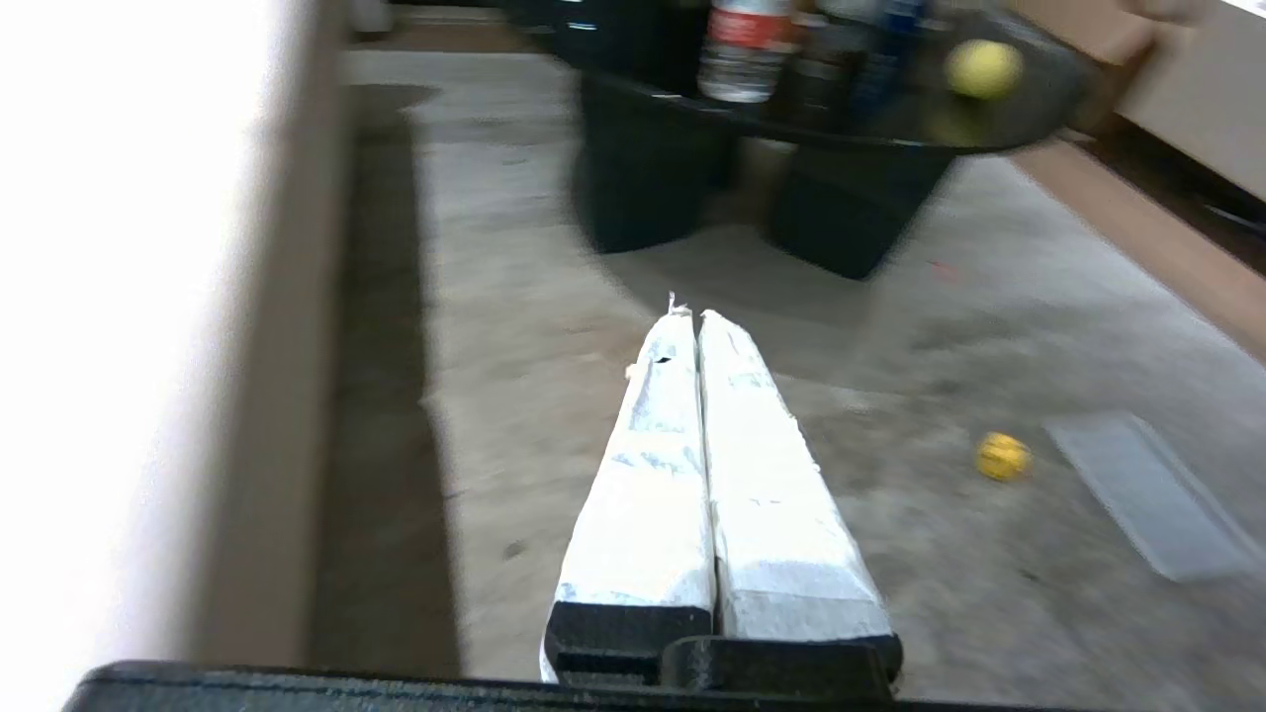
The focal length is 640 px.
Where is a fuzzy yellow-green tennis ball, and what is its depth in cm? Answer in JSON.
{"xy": [986, 62], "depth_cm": 77.7}
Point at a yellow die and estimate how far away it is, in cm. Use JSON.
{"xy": [1004, 456], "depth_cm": 91.0}
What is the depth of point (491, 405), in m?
0.920
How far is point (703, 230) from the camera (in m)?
1.283
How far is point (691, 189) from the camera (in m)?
1.155
